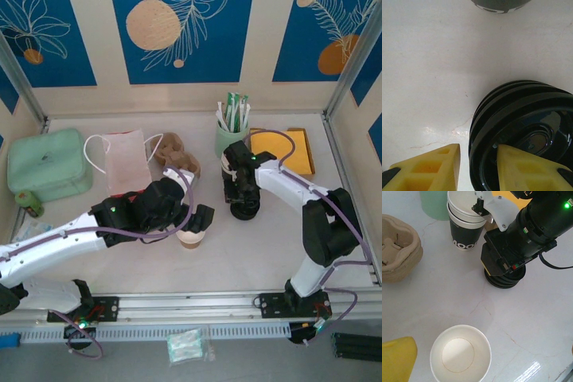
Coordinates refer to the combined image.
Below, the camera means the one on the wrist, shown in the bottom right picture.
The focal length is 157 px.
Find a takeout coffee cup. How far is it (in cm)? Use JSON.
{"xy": [460, 358], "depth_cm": 30.1}
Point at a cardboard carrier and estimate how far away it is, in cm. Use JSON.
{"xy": [388, 250], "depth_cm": 29.9}
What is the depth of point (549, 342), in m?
0.359
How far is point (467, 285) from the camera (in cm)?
36.4
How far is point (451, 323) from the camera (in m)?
0.322
